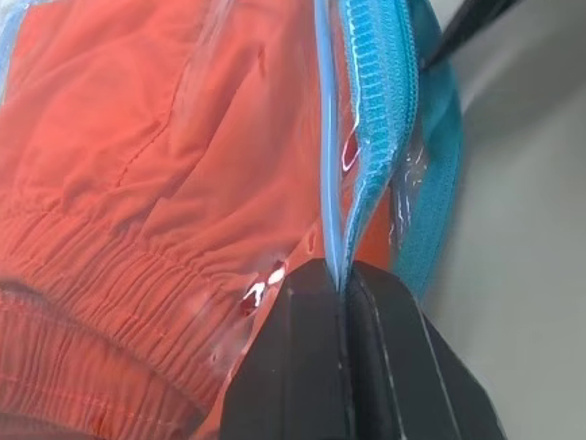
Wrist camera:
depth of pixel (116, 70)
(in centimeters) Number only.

17.0

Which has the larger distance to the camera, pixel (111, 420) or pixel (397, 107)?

pixel (111, 420)

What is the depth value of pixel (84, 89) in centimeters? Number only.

16.9

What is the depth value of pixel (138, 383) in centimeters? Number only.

12.1

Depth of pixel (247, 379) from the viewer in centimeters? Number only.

6.4

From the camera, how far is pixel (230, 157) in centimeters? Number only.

13.9

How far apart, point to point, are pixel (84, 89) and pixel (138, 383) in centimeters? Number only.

9.7

